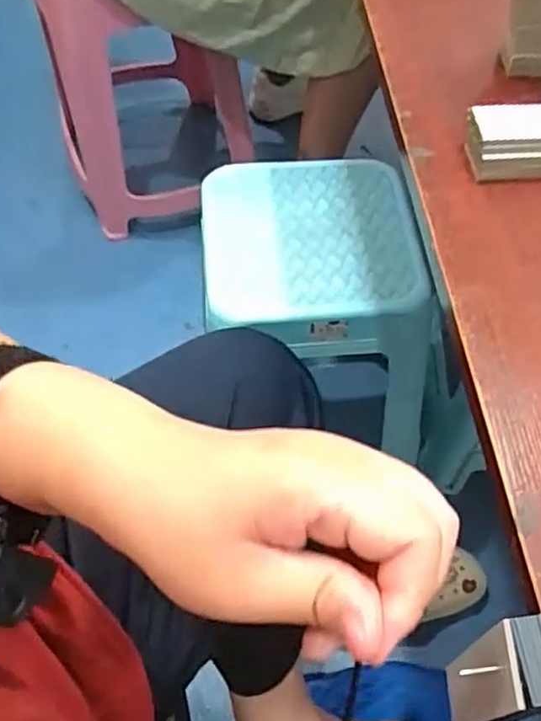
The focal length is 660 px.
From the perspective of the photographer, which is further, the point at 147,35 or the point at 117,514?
the point at 147,35

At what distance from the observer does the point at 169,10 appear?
106.1 centimetres

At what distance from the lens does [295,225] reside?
2.553 feet

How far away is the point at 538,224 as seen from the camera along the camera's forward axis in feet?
1.236

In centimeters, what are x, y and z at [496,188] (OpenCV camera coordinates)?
(13.8, -10.4, 40.1)

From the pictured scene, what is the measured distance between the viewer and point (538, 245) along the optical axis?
0.366 m

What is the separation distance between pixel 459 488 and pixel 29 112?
1.394 metres

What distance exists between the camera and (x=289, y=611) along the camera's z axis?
0.197 metres

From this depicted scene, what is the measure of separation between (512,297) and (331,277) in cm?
39.7

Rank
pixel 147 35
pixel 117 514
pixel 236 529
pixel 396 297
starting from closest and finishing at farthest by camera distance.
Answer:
pixel 236 529
pixel 117 514
pixel 396 297
pixel 147 35

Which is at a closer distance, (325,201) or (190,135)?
(325,201)

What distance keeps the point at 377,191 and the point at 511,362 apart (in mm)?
527

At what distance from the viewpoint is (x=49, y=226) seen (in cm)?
149.6

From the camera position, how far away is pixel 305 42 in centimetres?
108.8

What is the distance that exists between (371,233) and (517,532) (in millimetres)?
545

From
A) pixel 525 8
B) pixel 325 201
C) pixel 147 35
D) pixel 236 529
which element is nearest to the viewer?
pixel 236 529

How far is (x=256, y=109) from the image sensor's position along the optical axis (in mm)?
1669

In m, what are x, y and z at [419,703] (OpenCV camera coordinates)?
(0.170, 0.394, 0.720)

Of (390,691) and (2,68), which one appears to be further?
(2,68)

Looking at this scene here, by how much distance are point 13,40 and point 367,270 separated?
1.794 m

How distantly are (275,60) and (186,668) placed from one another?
37.48 inches

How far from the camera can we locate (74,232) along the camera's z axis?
1471 millimetres

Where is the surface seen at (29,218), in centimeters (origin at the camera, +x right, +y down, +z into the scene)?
(-51.1, -30.0, 151.8)
